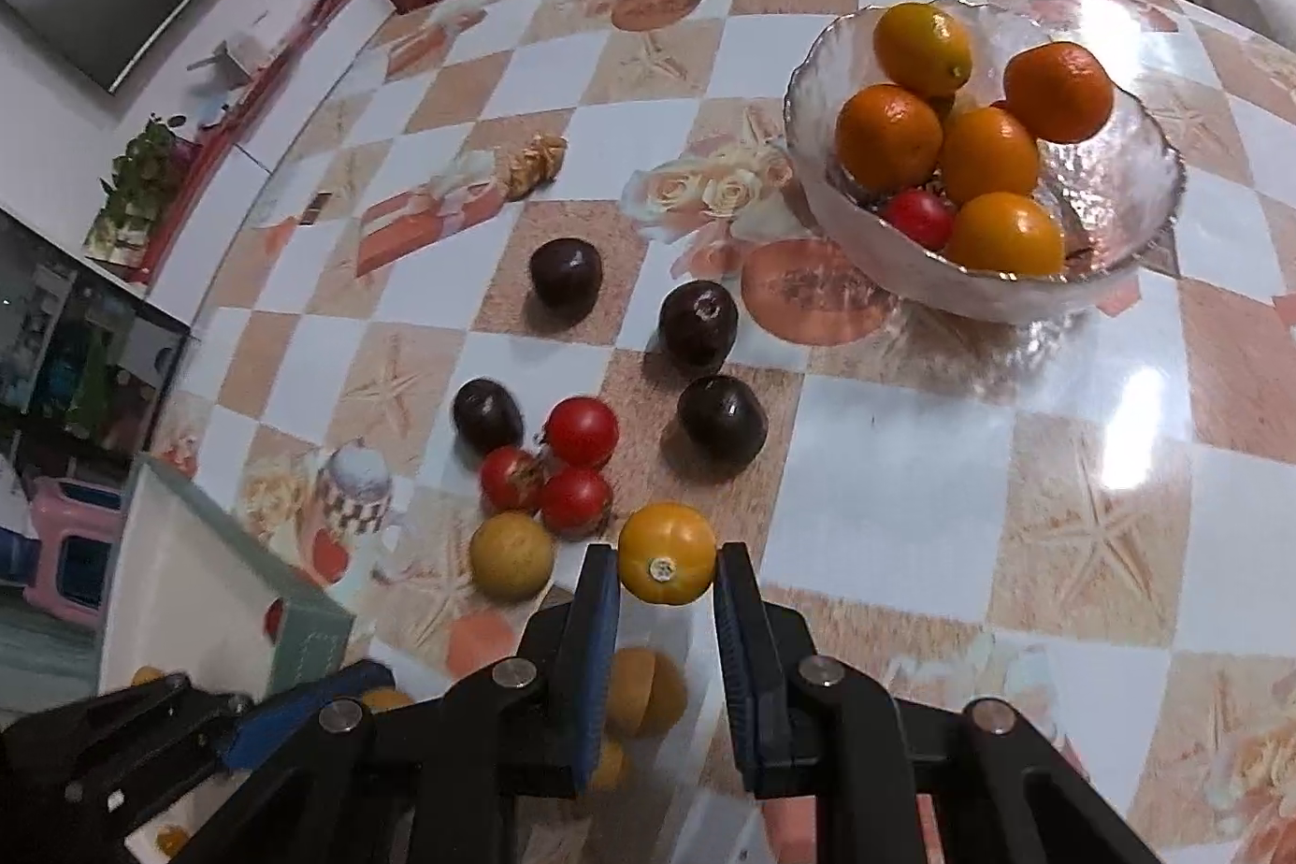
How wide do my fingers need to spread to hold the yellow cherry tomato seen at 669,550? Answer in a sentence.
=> The real width of the yellow cherry tomato seen at 669,550 is roughly 0.020m.
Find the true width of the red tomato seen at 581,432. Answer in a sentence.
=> The real width of the red tomato seen at 581,432 is roughly 0.022m.
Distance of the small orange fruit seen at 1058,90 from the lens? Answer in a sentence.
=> The distance between the camera and the small orange fruit seen at 1058,90 comes out to 0.122m.
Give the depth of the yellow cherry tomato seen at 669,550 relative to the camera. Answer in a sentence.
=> From the viewpoint of this photo, the yellow cherry tomato seen at 669,550 is 0.115m away.
